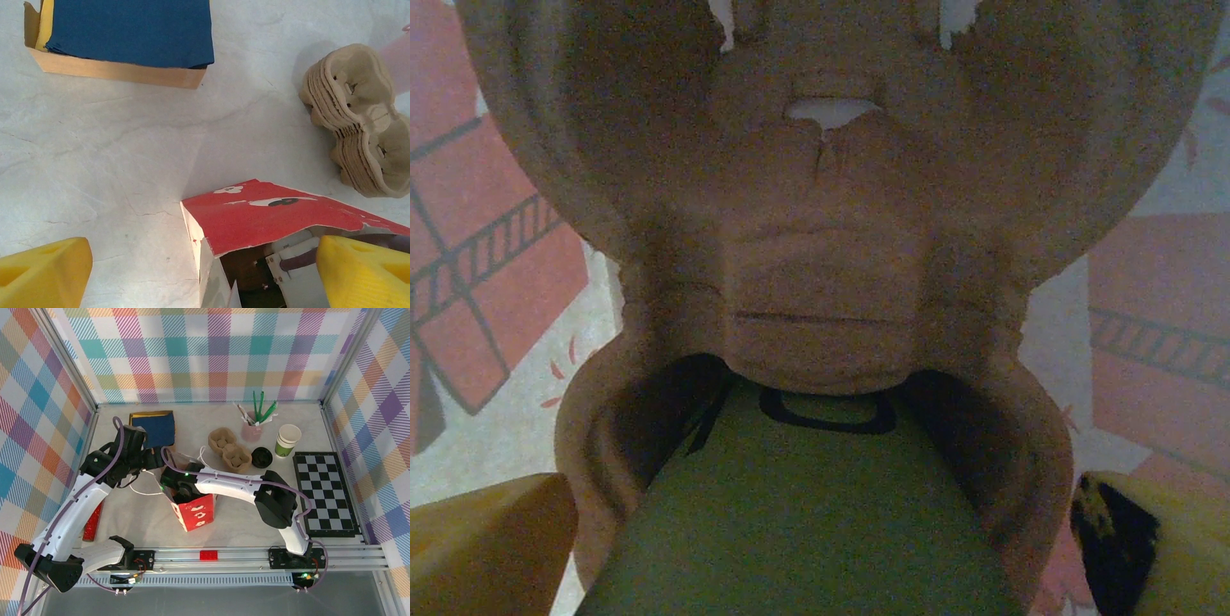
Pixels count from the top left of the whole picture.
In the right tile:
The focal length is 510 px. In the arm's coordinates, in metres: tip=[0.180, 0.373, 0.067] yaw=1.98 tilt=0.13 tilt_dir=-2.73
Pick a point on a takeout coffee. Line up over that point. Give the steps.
Takeout coffee: pixel (808, 526)
Where the gripper would land: (820, 372)
Error right in the image ≈ -0.001 m
Error up in the image ≈ 0.017 m (measured in the arm's xy plane; from this camera angle, the point appears below the landing spot)
Image right, in the arm's axes = (cos(yaw), sin(yaw)) = (cos(1.98), sin(1.98)) = (-0.398, 0.917)
Image up, in the arm's axes = (-sin(yaw), cos(yaw)) = (-0.917, -0.398)
Move = error right × image right + error up × image up = -0.001 × (-0.398, 0.917) + 0.017 × (-0.917, -0.398) = (-0.015, -0.008) m
New position = tip + move = (0.180, 0.373) + (-0.015, -0.008) = (0.165, 0.365) m
Distance to move = √((-0.015)² + (-0.008)²) = 0.017 m
Already lined up (within 0.02 m)? 0.017 < 0.02, so yes
